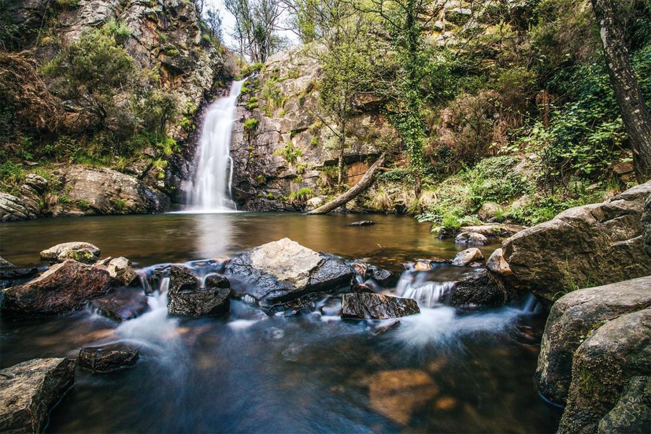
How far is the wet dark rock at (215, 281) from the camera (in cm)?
390.2
